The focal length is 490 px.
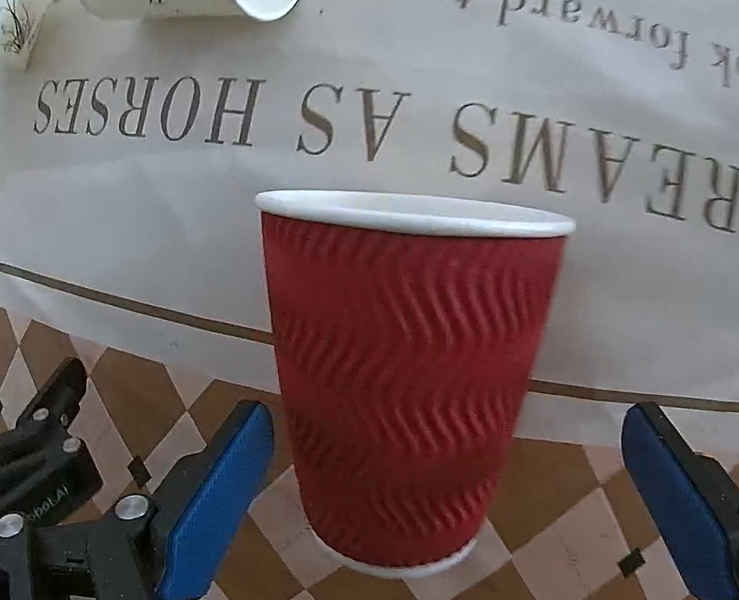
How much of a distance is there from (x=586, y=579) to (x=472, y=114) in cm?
21.7

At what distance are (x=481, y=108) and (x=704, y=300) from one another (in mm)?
121

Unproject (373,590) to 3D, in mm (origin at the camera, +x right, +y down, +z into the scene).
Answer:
(-3, 141, 205)

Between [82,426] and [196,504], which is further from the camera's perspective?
[82,426]

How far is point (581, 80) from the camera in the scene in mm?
163

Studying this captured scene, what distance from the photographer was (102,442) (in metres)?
0.220

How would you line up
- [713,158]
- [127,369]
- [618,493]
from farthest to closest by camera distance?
[127,369]
[618,493]
[713,158]

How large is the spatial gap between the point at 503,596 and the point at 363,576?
2.65 inches

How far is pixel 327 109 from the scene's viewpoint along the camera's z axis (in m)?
0.181

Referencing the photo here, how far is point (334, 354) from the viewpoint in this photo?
4.38 inches

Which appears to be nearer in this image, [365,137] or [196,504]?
[196,504]

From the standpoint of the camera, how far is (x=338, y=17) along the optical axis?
0.578 ft

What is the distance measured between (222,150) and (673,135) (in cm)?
18.6

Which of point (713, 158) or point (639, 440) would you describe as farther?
point (713, 158)

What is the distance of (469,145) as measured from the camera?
0.174 meters

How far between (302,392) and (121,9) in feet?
0.561

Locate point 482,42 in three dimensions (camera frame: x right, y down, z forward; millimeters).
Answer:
(42, -102, 168)

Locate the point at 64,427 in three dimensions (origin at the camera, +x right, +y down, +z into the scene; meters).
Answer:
(-0.127, 0.053, 0.166)

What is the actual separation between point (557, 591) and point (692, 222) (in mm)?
182

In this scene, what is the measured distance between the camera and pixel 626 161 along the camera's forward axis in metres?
0.164

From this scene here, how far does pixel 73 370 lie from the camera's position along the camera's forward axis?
0.618 feet

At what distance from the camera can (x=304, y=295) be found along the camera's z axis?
11.1cm

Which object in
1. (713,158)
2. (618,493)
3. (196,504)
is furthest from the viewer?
(618,493)
